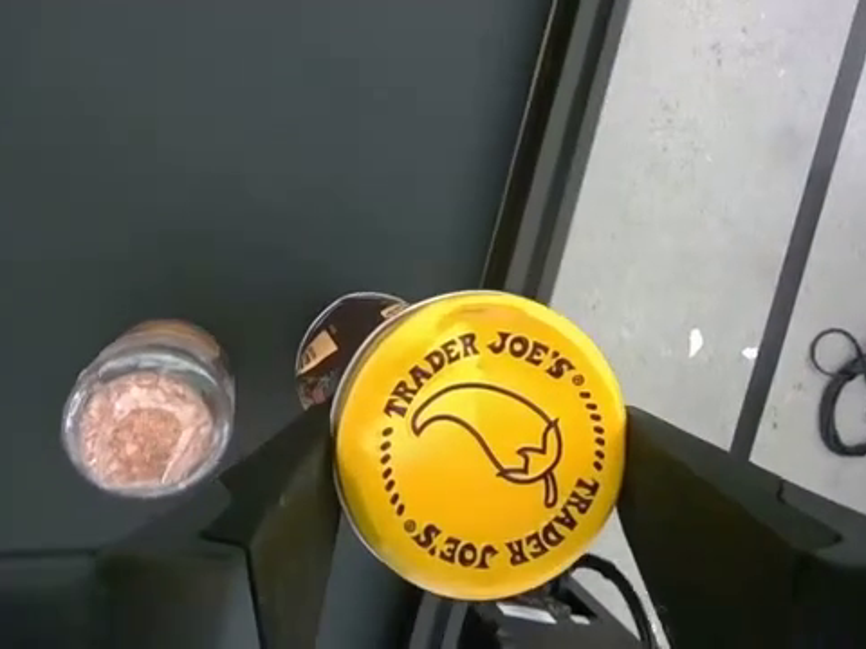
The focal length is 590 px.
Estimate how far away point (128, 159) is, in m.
0.182
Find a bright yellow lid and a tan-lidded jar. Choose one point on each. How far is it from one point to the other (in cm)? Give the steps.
Bright yellow lid: pixel (479, 417), depth ≈ 9.0 cm
Tan-lidded jar: pixel (147, 431), depth ≈ 14.1 cm
Difference across the image ≈ 7.6 cm
Depth difference = 14.1 - 9.0 = 5.1 cm
Straight-line distance = sqrt(difference across the image^2 + depth difference^2) = sqrt(7.6^2 + 5.1^2) = 9.2 cm
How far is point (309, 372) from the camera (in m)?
0.167
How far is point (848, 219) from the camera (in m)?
1.429
